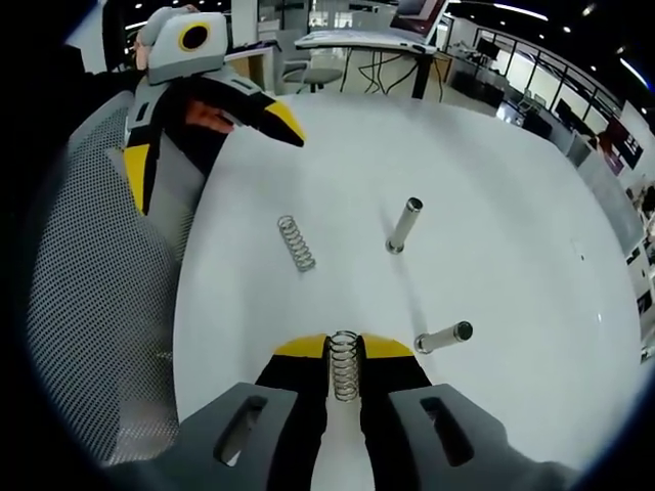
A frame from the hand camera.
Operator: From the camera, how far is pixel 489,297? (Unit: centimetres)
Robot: Approximately 16.4 centimetres.
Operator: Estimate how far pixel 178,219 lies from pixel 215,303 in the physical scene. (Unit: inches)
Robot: About 4.4 inches apart.
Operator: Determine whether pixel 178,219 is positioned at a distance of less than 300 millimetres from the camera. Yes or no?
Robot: yes
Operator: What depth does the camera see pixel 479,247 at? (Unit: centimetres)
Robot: The depth is 19.5 centimetres.
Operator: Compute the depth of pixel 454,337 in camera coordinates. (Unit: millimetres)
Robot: 96 millimetres, roughly.
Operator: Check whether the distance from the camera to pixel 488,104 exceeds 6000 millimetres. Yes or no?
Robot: no
